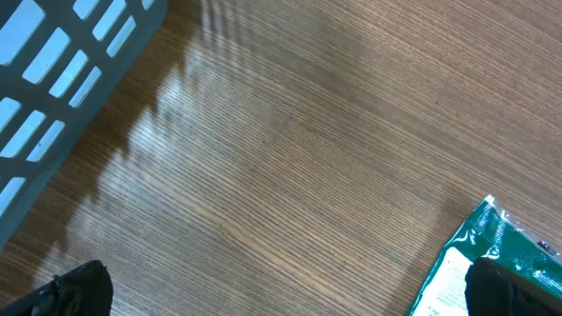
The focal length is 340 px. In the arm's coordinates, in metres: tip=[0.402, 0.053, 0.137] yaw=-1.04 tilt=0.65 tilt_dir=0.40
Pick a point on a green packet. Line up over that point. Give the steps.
Green packet: pixel (493, 237)
Spot straight below the gripper: (266, 245)
Gap right in the image: about 0.165 m
Gap up in the image: about 0.006 m
Image right, in the arm's axes = (cos(yaw), sin(yaw)) = (cos(-1.04), sin(-1.04)) = (0.506, -0.862)
Image up, in the arm's axes = (-sin(yaw), cos(yaw)) = (0.862, 0.506)
Move = gap right * image right + gap up * image up = 0.165 * (0.506, -0.862) + 0.006 * (0.862, 0.506) = (0.089, -0.139) m
Target = tip + move = (0.402, 0.053) + (0.089, -0.139) = (0.491, -0.086) m
Length of the move = sqrt(0.089^2 + (-0.139)^2) = 0.165 m
Lined up to begin with (within 0.02 m)? 0.165 >= 0.02, so no
